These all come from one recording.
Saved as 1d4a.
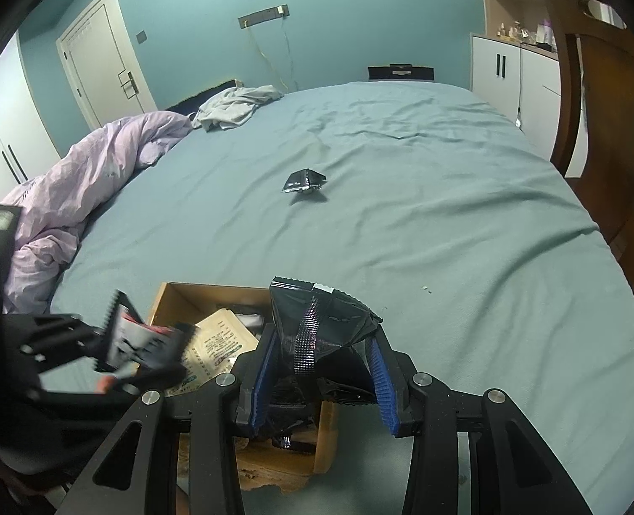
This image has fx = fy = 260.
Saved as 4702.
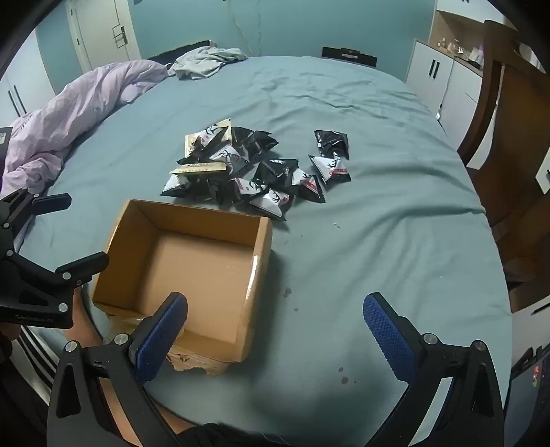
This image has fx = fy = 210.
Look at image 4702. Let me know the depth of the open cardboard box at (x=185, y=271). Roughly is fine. That's 249 mm.
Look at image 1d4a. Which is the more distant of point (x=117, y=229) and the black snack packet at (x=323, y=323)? Point (x=117, y=229) is further.
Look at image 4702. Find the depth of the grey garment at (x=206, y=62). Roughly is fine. Depth: 590 mm.
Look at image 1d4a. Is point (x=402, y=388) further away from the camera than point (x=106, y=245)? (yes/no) No
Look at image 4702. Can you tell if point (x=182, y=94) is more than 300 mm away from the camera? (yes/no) Yes
